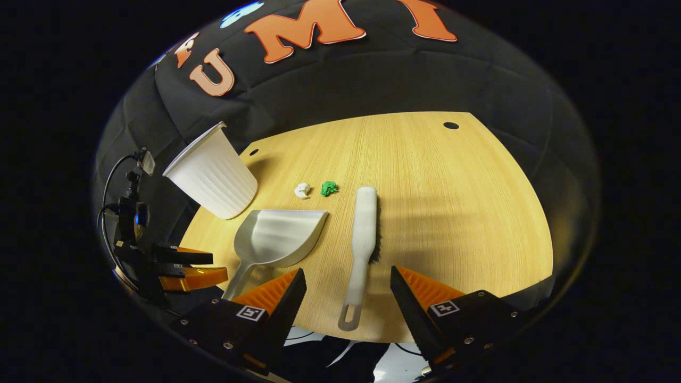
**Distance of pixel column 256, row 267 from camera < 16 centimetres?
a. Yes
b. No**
b. No

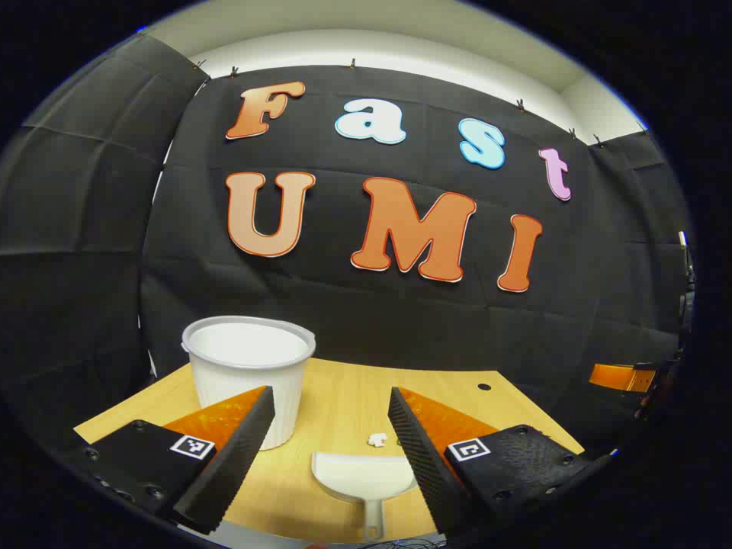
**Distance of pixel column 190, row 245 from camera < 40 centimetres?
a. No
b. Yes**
a. No

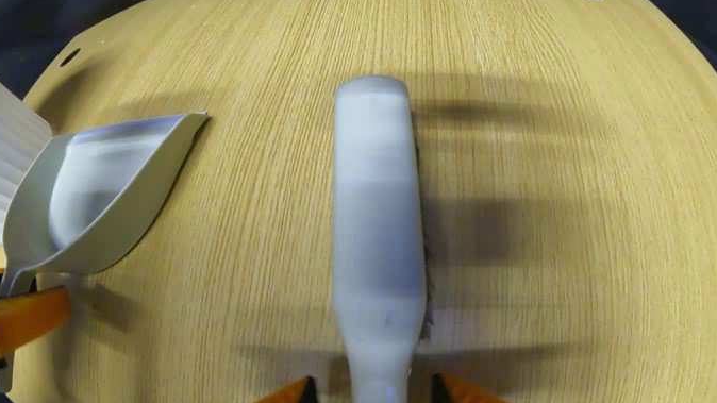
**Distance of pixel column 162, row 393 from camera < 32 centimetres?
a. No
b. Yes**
b. Yes

